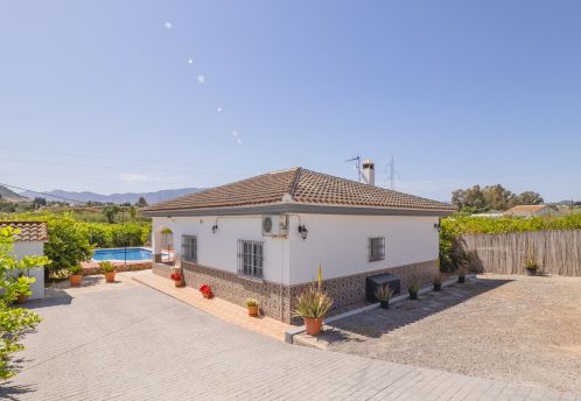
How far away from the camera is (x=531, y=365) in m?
7.09

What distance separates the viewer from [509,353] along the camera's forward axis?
7.76 meters

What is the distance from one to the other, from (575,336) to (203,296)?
12697mm

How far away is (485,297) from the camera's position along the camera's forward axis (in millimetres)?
13536

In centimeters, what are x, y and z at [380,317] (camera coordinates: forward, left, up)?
(1103, -306, -400)

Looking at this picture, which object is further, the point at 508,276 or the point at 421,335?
the point at 508,276

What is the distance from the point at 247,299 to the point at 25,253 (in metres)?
10.1

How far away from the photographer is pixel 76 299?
14670 mm

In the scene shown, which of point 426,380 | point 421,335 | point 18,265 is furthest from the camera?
point 421,335

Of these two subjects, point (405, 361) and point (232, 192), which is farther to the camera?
point (232, 192)

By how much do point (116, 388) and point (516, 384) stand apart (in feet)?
26.3

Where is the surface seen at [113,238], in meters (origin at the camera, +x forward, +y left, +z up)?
(30.89, 16.17, -3.61)

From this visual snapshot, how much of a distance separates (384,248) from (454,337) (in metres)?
5.34

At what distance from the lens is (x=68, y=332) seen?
33.7 ft

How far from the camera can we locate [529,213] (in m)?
69.8

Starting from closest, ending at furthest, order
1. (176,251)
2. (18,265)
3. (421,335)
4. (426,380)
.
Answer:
(18,265) < (426,380) < (421,335) < (176,251)

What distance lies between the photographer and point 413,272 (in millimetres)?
15559

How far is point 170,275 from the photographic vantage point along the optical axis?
17644 mm

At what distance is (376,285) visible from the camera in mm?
12647

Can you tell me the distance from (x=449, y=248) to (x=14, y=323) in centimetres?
1972

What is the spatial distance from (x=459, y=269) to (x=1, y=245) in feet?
66.3

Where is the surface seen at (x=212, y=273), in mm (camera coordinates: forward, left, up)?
(14452, 3356, -3224)

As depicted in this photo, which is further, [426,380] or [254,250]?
[254,250]
